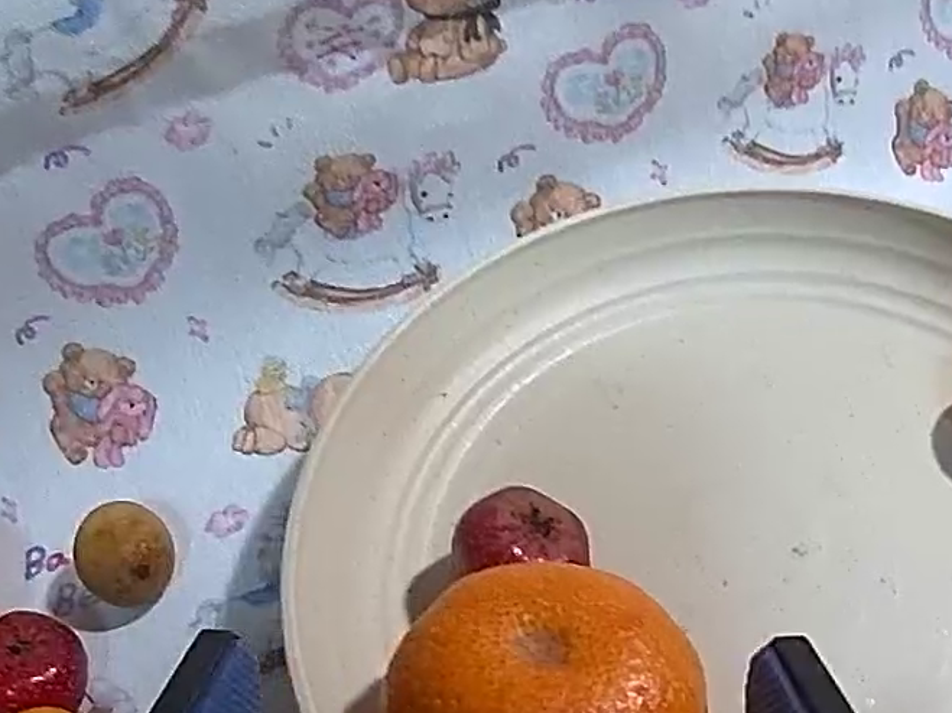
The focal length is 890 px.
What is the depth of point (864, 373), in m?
0.195
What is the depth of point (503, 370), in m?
0.204
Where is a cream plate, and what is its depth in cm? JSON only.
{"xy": [790, 303], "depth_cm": 21.0}
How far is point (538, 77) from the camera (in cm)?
20.9
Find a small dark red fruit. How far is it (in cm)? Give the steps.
Location: (519, 527)
Endpoints: (454, 535), (580, 523)
Apparent size = √((580 - 454)² + (535 - 523)²) = 127 px
Physical size ≈ 2.3 cm
Distance = focal length · physical size / apparent size = 890 · 2.3 / 127 = 16.1 cm
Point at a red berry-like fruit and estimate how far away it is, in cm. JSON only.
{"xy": [28, 661], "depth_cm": 15.8}
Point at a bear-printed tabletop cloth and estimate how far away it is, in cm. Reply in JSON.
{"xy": [213, 58], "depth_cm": 17.6}
